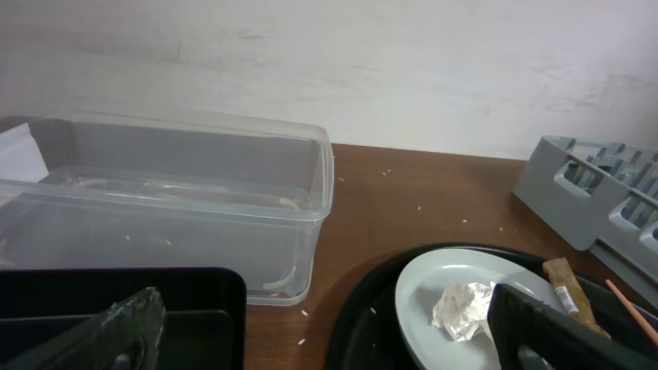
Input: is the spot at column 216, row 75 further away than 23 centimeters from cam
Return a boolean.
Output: True
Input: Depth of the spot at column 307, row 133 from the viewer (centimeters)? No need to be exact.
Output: Approximately 39 centimeters
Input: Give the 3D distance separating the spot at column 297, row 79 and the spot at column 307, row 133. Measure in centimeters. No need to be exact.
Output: Approximately 22 centimeters
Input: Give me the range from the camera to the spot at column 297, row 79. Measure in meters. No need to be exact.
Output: Approximately 0.57 meters
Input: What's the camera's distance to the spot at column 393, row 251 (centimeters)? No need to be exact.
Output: Approximately 39 centimeters
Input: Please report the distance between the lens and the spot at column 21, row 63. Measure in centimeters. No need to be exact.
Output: Approximately 51 centimeters
